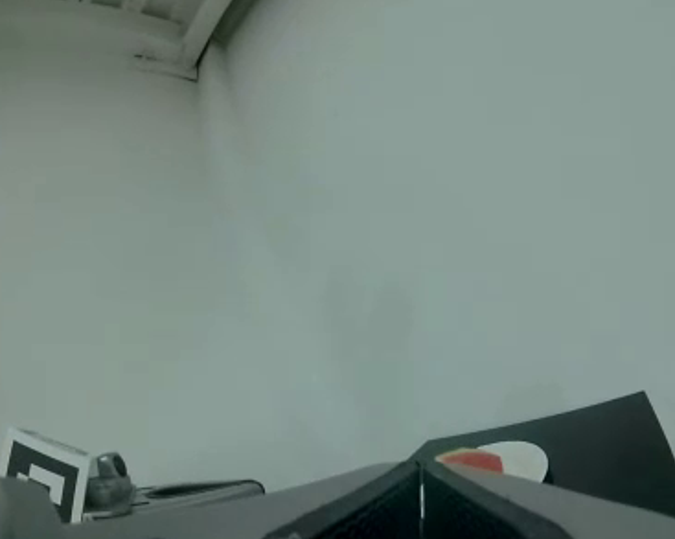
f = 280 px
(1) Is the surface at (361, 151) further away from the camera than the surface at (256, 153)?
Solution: no
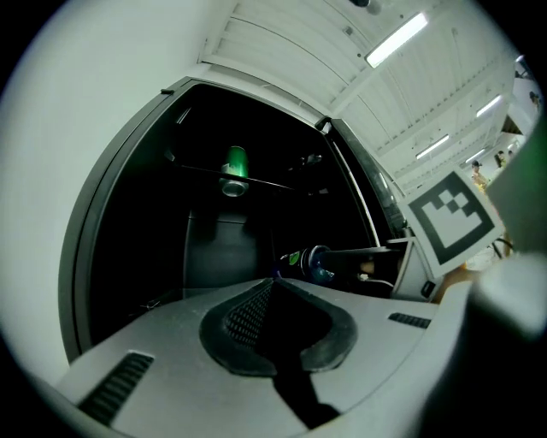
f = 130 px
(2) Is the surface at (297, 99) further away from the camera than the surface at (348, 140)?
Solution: yes
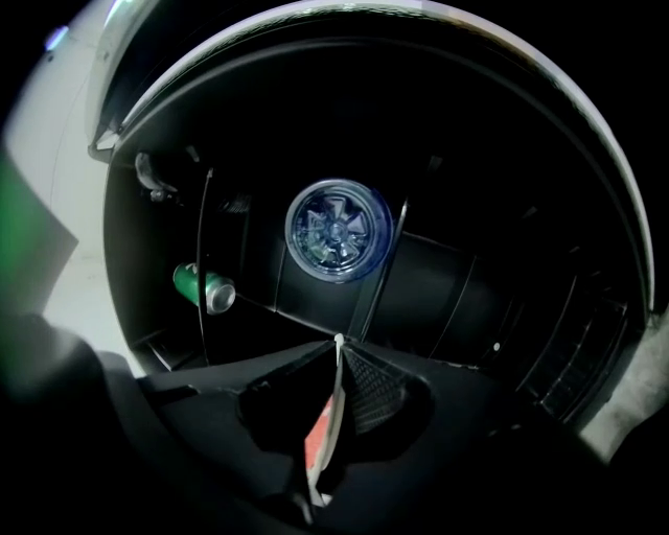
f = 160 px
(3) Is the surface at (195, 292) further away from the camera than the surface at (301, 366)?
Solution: yes
